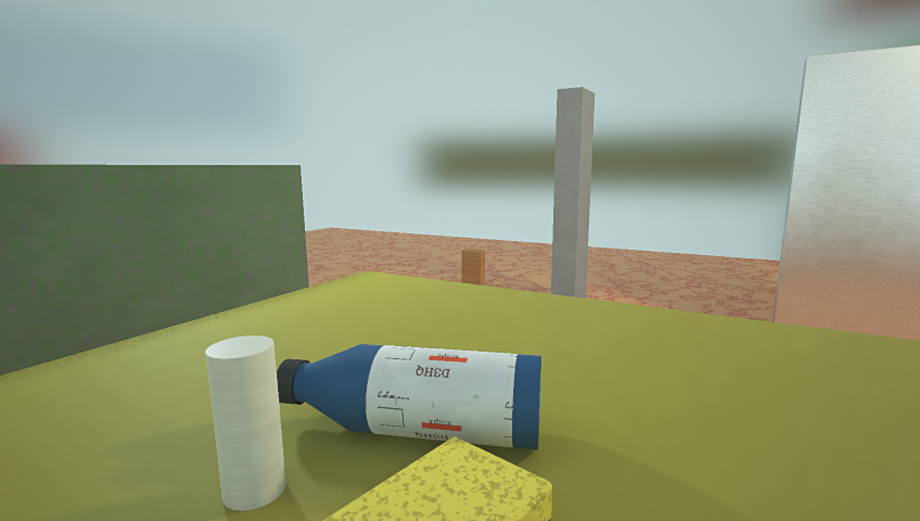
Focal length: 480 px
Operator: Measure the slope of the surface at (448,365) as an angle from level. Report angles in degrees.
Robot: 25
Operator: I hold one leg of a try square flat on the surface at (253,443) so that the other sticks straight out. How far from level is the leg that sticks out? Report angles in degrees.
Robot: 0
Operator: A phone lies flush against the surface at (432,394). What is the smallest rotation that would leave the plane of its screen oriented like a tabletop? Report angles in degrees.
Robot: 65
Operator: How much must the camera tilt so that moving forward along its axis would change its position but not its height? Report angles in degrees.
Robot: 11
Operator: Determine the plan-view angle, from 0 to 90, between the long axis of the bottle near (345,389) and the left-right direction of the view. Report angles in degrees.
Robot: 11
